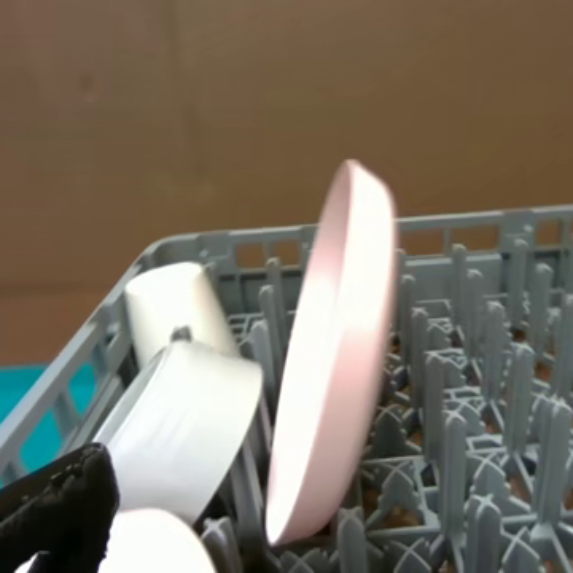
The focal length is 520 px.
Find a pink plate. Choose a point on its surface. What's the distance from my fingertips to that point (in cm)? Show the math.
Where the fingertips would meet: pixel (359, 474), depth ≈ 9.5 cm
Pink plate: pixel (344, 303), depth ≈ 17.7 cm
Forward = object depth - fingertip depth = 17.7 - 9.5 = 8.2 cm
Right of the fingertips ≈ -0.5 cm
Down from the fingertips ≈ -2.8 cm
Straight-line distance = √(forward² + right² + down²) = √(8.2² + (-0.5)² + (-2.8)²) = 8.7 cm
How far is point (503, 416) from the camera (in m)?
0.361
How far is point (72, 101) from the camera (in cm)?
53.9
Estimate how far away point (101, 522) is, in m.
0.090
